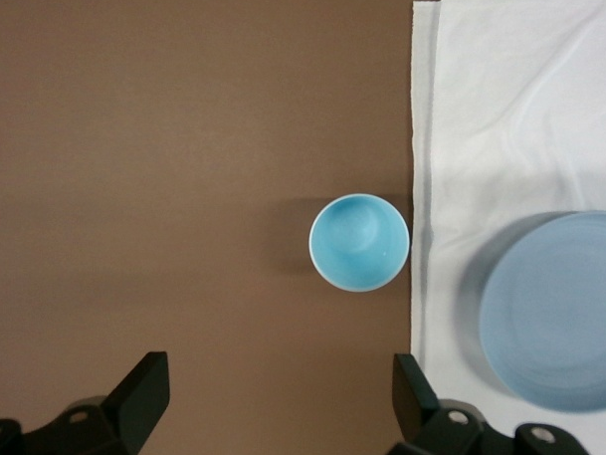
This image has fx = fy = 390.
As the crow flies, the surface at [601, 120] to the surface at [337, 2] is 10 inches.
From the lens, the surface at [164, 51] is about 14 inches away.
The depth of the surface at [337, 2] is 14 inches.
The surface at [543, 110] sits 14 inches from the camera.
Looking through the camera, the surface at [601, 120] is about 14 inches away.
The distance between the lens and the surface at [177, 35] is 14 inches.
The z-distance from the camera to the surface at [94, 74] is 14 inches.
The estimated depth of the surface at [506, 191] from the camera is 14 inches.
